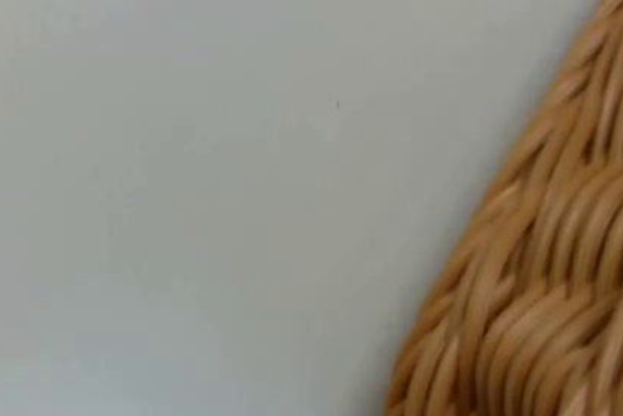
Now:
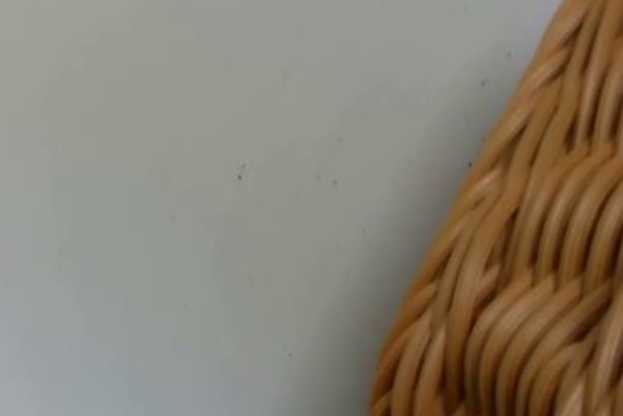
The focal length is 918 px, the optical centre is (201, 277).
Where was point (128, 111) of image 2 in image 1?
[276, 336]
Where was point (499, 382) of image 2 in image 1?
moved
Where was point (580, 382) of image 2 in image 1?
moved
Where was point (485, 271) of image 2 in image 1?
moved
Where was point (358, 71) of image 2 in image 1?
hidden
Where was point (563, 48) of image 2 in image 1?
moved
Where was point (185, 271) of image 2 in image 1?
out of view
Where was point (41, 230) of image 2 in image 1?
out of view
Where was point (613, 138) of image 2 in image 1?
moved
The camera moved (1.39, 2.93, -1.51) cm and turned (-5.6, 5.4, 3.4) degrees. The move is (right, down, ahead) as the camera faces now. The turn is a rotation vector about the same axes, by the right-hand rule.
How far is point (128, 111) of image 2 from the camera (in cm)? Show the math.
Same point in image 1: (276, 336)
Lens distortion: small
Corrected for the turn = (276, 336) rotated by (5.6, -5.4, -3.4) degrees = (190, 244)
Shift in y = 244 - 111 = 133 px
Pixels from centre = 244 - 277 = -33 px
Depth = (focal length * move down - pixels from centre * move ahead) / shift = (918 * 2.93 - (-33) * (-1.51)) / 133 = (2689.74 - 49.83) / 133 = 2639.91 / 133 = 19.8 cm
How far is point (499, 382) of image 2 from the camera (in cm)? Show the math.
Same point in image 1: it moved, so can't triangulate
Depth by eye ~ 14.4 cm
